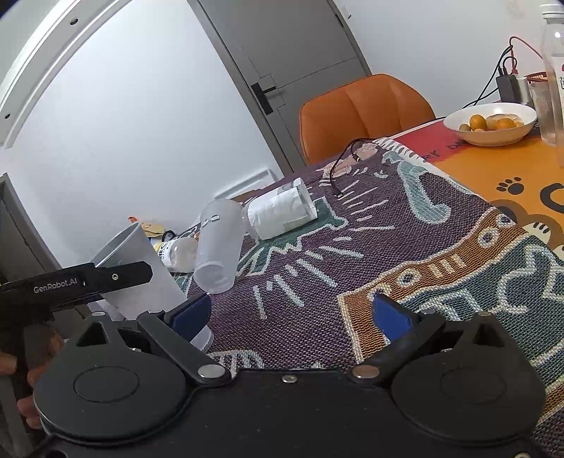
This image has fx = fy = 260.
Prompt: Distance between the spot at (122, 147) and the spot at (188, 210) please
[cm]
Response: It's about 75.6 centimeters.

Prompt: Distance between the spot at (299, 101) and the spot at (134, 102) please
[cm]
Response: It's about 120.9 centimeters.

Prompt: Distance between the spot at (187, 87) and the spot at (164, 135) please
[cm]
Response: It's about 38.5 centimeters.

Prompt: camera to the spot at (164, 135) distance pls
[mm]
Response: The camera is 1651 millimeters from the spot at (164, 135).

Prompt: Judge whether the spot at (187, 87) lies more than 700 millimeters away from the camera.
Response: Yes.

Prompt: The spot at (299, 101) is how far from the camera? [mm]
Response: The depth is 1593 millimeters.

